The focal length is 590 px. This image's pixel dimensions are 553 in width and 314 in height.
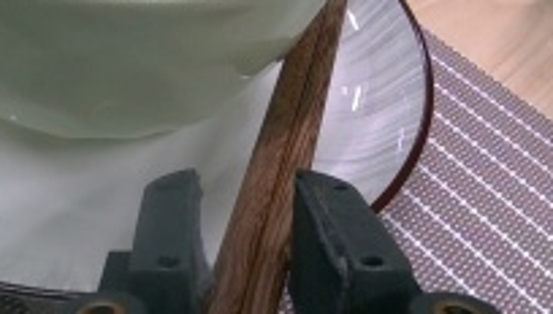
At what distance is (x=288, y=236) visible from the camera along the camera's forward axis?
97 millimetres

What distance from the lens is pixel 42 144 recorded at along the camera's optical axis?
0.150 metres

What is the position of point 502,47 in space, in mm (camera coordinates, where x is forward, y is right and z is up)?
(254, 90, 44)

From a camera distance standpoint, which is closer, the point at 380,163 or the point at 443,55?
the point at 380,163

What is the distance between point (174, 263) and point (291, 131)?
0.046 m

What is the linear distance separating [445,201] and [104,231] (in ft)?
0.346

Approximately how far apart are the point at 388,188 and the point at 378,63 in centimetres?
5.9

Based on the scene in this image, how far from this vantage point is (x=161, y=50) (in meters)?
0.105

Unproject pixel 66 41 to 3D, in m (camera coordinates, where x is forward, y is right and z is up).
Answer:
(0.098, -0.036, 0.020)

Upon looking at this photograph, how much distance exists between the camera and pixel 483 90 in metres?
0.231

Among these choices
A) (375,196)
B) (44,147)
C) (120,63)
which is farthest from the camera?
(44,147)

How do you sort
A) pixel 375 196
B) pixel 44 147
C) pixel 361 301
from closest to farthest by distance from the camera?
pixel 361 301, pixel 375 196, pixel 44 147

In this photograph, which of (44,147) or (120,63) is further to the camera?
(44,147)

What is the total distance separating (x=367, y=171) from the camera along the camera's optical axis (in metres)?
0.153

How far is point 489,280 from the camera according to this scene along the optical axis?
174 millimetres

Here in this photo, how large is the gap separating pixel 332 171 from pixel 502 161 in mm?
75

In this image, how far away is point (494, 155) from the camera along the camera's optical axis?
0.686 feet

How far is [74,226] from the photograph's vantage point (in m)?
0.140

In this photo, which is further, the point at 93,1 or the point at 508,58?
the point at 508,58

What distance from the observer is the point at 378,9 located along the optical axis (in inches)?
7.70

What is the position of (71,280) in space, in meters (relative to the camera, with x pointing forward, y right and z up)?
(0.126, -0.046, -0.028)

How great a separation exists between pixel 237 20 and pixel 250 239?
40 millimetres

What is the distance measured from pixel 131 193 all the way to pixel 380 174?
0.064 meters
